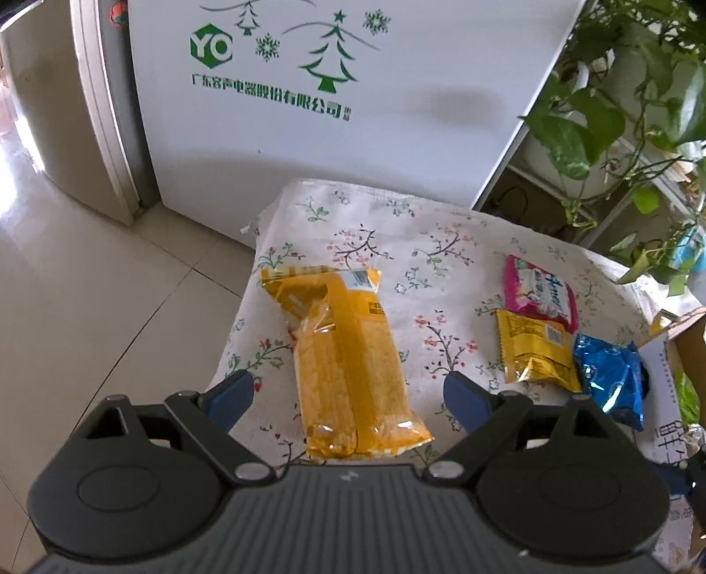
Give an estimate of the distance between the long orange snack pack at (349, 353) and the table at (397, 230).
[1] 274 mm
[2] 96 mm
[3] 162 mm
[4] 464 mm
[3]
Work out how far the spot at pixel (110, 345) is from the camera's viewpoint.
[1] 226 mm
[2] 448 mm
[2]
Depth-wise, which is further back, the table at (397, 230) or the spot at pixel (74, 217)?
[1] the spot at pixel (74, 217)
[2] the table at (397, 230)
[1]
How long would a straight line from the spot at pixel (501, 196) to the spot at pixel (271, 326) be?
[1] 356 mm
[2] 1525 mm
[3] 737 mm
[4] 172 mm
[3]
